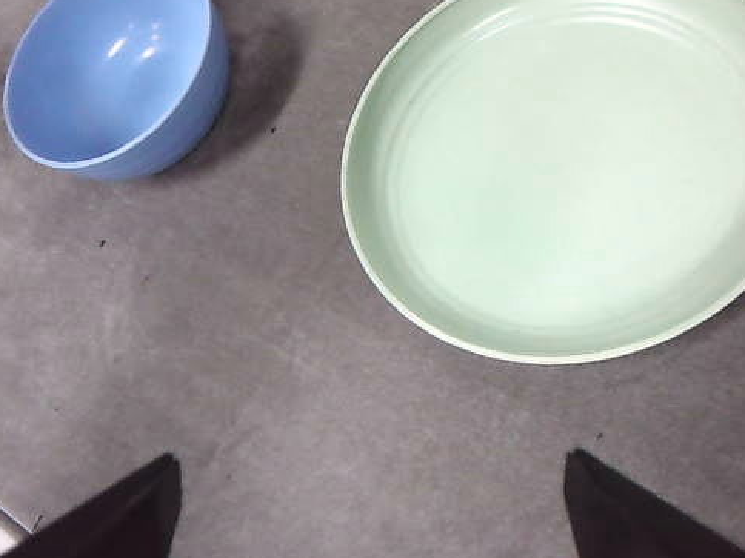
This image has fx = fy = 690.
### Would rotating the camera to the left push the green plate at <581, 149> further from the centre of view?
Yes.

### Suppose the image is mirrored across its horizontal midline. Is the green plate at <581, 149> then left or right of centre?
Right.

